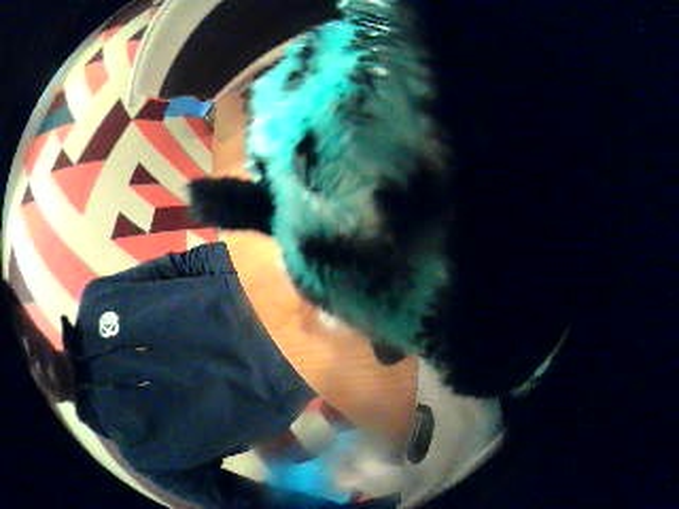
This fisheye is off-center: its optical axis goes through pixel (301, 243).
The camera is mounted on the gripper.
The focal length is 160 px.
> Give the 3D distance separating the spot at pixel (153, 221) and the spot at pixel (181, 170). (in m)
0.631 m
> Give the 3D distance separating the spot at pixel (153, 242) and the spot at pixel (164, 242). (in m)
0.076 m
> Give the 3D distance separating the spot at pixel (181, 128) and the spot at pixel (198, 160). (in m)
0.468 m
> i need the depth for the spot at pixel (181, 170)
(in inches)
49.7 in
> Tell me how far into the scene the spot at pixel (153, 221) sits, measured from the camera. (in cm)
93.6 cm
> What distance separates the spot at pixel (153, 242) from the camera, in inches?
34.3 in
